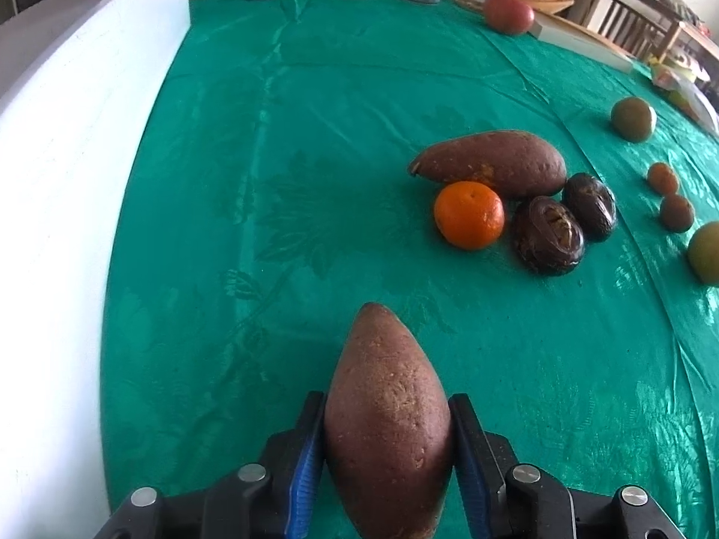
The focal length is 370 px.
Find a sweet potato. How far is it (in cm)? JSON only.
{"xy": [389, 445], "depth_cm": 9.0}
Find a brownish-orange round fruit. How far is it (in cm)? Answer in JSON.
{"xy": [469, 209], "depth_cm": 16.1}
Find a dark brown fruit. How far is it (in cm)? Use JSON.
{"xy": [545, 230], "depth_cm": 16.6}
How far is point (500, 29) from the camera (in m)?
0.365
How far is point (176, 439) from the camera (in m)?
0.116
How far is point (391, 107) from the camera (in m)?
0.229
